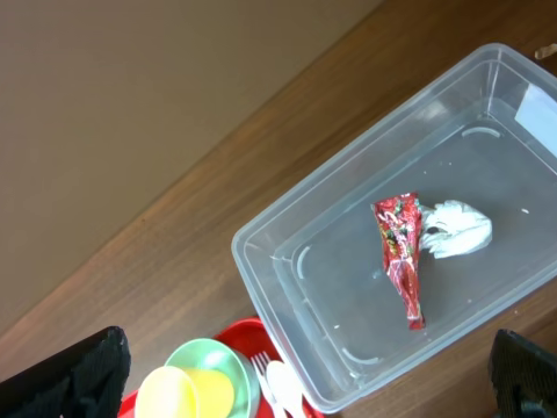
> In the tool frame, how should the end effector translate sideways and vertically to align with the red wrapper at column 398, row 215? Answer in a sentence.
It's 3.5 inches to the right and 3.7 inches down in the gripper's frame.
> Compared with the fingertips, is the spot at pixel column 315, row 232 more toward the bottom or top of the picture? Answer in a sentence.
The spot at pixel column 315, row 232 is closer to the top edge than the fingertips.
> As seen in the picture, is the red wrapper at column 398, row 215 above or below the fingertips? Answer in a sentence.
In the picture, the red wrapper at column 398, row 215 is above the fingertips.
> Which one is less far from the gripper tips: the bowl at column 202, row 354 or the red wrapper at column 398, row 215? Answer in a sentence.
The answer is the red wrapper.
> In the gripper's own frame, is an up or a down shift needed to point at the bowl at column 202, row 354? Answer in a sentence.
In the end effector's frame, pointing straight at the bowl at column 202, row 354 requires the gripper to move down.
